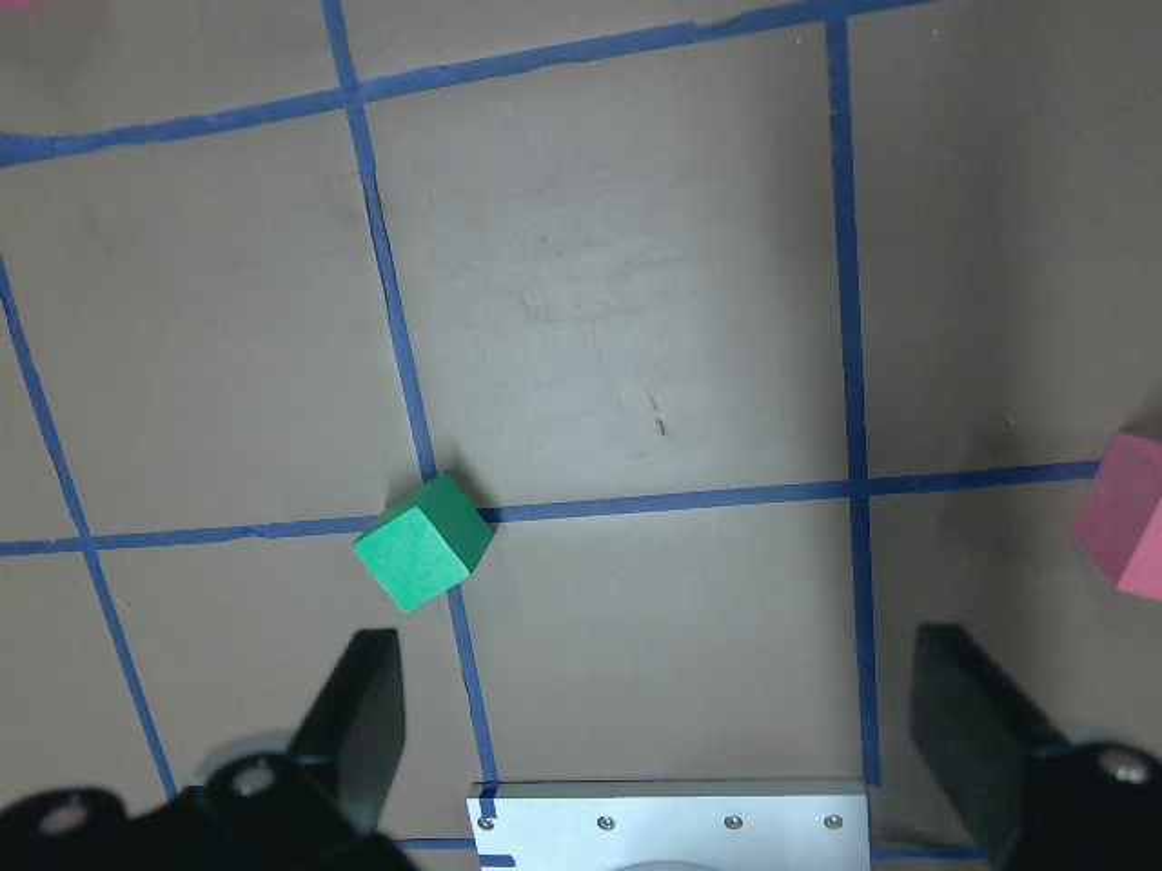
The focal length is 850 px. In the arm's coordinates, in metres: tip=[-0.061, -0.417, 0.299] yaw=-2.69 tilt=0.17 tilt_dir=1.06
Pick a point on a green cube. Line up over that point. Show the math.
Green cube: pixel (429, 539)
Going straight down, the gripper lands at: (707, 337)
Error right in the picture ~ -0.141 m
Error up in the picture ~ -0.099 m
Picture right, in the arm's axes = (cos(yaw), sin(yaw)) = (cos(-2.69), sin(-2.69)) = (-0.900, -0.436)
Picture up, in the arm's axes = (-sin(yaw), cos(yaw)) = (0.436, -0.900)
Move = error right * picture right + error up * picture up = -0.141 * (-0.900, -0.436) + (-0.099) * (0.436, -0.900) = (0.084, 0.151) m
Goal = tip + move = (-0.061, -0.417) + (0.084, 0.151) = (0.023, -0.266) m
Distance to move = sqrt(0.084**2 + 0.151**2) = 0.173 m
Lined up already (within 0.02 m)? 0.173 >= 0.02, so no
